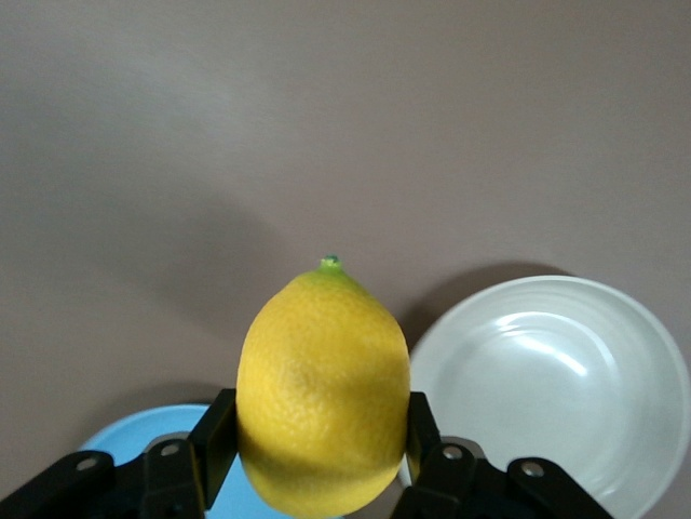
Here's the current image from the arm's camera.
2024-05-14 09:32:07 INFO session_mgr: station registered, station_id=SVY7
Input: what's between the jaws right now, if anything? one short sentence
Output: A yellow lemon is held between the jaws.
Input: Any idea how far the pale dish seen at [550, 388] is from the point at [130, 439]? Use a full sentence.
Output: The distance separating the pale dish seen at [550, 388] and the point at [130, 439] is roughly 0.30 m.
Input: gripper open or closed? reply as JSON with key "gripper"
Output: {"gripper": "closed"}
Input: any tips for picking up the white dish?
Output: grip the rim gently, keep it level
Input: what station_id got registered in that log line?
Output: SVY7
Input: What's the straight distance from the point at [428, 328] over to the point at [498, 503]? Use a full sentence.
Output: As the crow flies, the point at [428, 328] to the point at [498, 503] is 0.19 m.
Input: What's the camera depth reading for the point at [36, 490]? Use a full sentence.
Output: The estimated depth of the point at [36, 490] from the camera is 0.09 m.
Input: Report the depth value at the pale dish seen at [550, 388]. Use a full sentence.
Output: The camera sees the pale dish seen at [550, 388] at a depth of 0.29 m.
